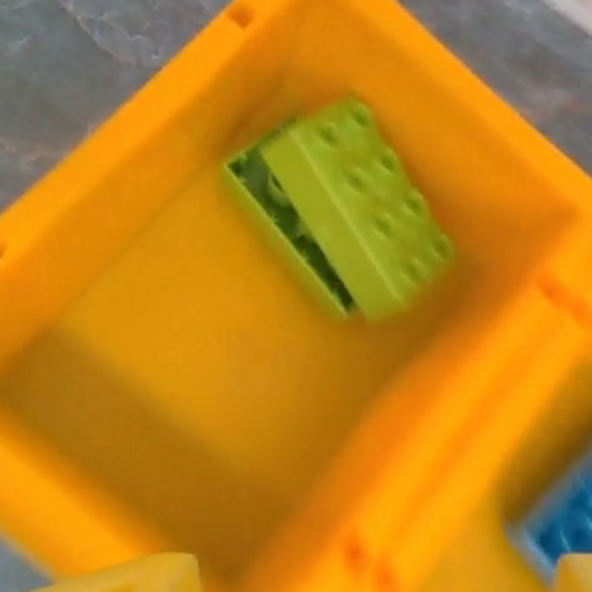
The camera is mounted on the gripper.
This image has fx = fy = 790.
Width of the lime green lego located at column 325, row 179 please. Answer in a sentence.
To grasp the lime green lego located at column 325, row 179, the gripper must open about 4.4cm.
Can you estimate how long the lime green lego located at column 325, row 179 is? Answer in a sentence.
Measured end to end, the lime green lego located at column 325, row 179 is approximately 6.5cm.
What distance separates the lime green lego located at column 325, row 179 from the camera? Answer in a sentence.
The distance from the camera to the lime green lego located at column 325, row 179 is 23.7cm.
